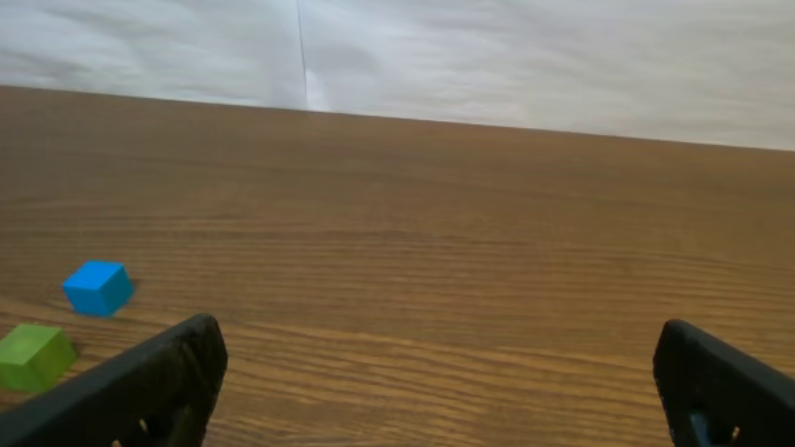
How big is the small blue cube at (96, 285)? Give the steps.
Actual size ≈ 3.8 cm
Edge pixels: (81, 268), (117, 308)
Apparent size = √((117 - 81)² + (308 - 268)²) = 54 px
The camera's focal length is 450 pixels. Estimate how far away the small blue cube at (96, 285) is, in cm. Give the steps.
Distance from the camera = focal length · actual size / apparent size = 450 · 3.8 / 54 = 31.7 cm
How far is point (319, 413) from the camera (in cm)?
26.0
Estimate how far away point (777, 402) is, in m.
0.065
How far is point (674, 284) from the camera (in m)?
0.372
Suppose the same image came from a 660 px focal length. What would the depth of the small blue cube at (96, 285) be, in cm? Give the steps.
Distance from the camera = focal length · actual size / apparent size = 660 · 3.8 / 54 = 46.4 cm
